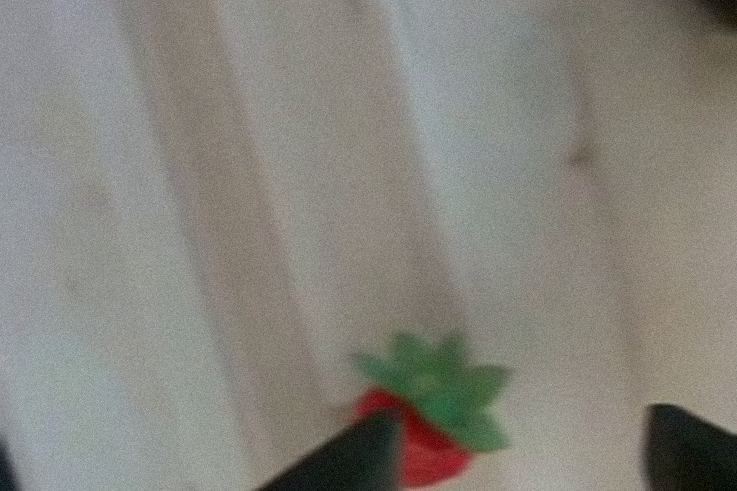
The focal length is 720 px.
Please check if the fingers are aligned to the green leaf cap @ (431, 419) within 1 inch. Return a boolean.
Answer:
false
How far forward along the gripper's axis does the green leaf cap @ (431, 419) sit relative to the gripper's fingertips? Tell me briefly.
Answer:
3.1 inches or so.
